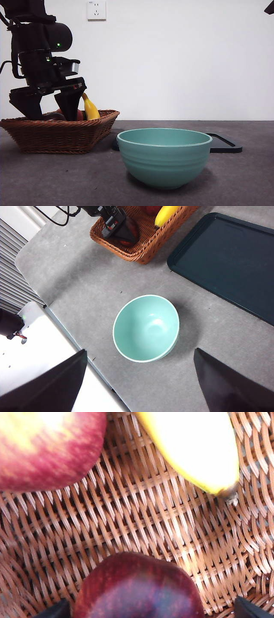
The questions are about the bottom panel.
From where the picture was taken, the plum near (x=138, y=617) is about 3.7 in away.
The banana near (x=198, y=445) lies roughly 3.0 in from the fingertips.
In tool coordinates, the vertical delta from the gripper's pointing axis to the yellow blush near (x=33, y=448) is 2.8 in up.
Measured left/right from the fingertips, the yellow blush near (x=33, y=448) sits 1.7 in left.
